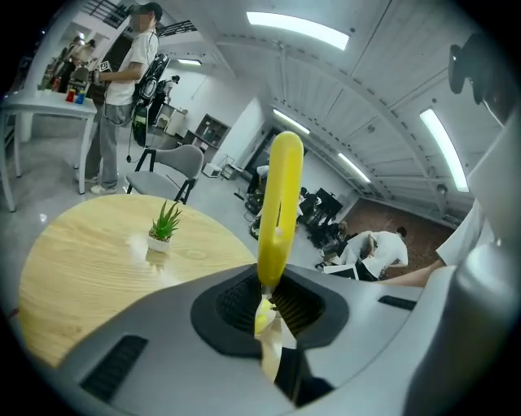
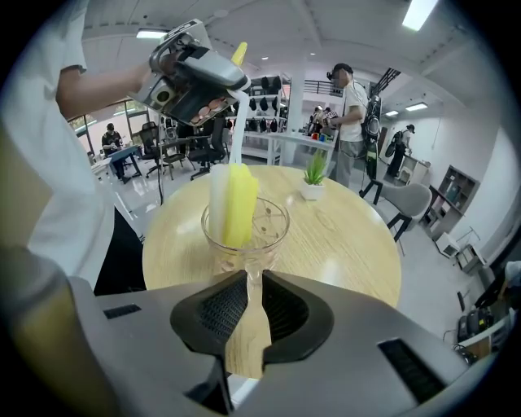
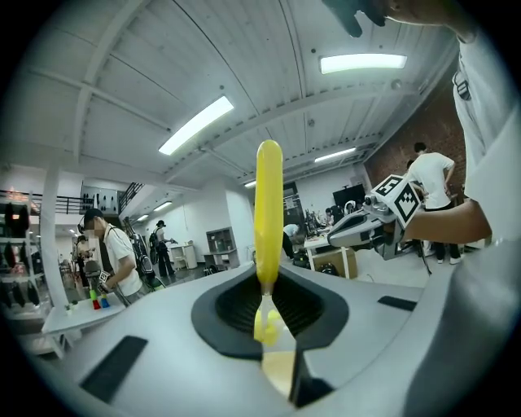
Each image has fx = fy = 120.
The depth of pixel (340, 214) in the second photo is 0.9 feet.
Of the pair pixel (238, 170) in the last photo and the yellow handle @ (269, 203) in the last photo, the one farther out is pixel (238, 170) in the last photo.
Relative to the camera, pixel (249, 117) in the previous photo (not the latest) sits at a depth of 7.6 feet.
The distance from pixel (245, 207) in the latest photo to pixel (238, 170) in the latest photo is 4.5 feet.
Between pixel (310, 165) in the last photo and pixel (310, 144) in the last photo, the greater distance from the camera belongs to pixel (310, 165) in the last photo.
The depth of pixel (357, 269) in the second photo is 0.5 feet.
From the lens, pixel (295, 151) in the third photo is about 10.5 feet away.
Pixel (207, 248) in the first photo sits 1.1 feet from the camera.
